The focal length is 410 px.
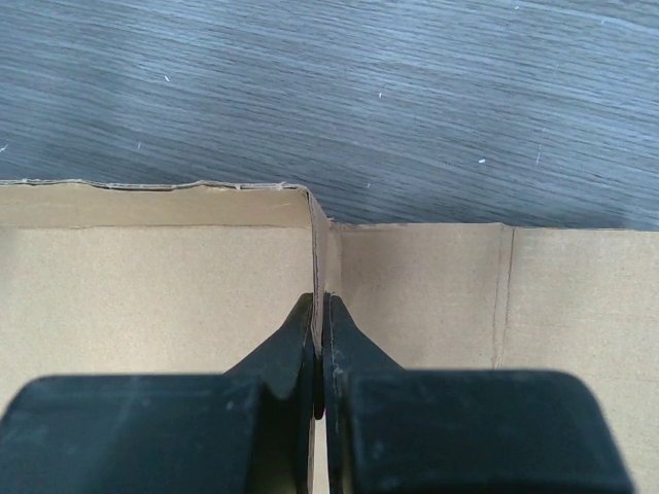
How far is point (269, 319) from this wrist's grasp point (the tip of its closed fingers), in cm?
5.1

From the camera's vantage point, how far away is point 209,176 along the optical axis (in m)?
0.198

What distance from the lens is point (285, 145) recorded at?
190mm

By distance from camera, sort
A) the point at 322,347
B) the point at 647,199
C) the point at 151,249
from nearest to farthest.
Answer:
the point at 322,347 → the point at 647,199 → the point at 151,249

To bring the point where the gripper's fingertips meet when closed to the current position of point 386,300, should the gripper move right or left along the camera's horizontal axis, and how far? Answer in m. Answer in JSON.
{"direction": "right", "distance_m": 0.031}

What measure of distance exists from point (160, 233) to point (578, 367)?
0.660ft

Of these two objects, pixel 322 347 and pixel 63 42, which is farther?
pixel 63 42

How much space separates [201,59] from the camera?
194 millimetres

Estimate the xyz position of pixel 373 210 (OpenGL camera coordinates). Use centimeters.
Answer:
(2.2, 1.9, -18.5)

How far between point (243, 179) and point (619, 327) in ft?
0.589

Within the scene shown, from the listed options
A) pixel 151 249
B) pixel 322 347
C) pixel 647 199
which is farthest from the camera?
pixel 151 249

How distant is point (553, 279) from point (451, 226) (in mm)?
49

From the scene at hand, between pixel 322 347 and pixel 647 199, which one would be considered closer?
pixel 322 347

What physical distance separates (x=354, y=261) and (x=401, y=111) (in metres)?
0.070

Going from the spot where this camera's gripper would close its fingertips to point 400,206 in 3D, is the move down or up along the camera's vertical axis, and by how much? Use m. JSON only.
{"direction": "up", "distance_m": 0.038}

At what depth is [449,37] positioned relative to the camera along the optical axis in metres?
0.174

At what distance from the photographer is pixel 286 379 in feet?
0.242

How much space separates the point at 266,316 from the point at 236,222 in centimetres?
4.6

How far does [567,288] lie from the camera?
0.173 m

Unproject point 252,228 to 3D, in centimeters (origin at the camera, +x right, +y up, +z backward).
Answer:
(-3.3, 1.1, -19.0)

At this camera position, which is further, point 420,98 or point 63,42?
point 63,42

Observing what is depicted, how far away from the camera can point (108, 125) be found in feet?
0.673

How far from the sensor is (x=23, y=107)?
213mm

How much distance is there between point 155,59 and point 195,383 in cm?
20.8

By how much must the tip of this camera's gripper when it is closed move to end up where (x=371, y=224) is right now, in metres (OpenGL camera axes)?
(0.024, 0.030, -0.036)

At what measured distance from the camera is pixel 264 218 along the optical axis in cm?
17.8

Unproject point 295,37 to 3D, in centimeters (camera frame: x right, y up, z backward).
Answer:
(-1.3, 9.9, -18.5)
